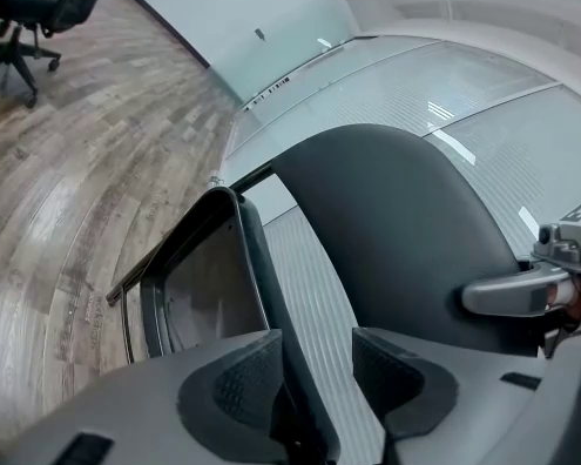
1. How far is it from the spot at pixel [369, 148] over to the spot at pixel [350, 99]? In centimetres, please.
It's about 116.3 cm.
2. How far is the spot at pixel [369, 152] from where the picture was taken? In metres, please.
Roughly 0.187 m.
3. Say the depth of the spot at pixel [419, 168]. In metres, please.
It's about 0.156 m away.
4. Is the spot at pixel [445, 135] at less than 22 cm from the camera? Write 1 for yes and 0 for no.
0
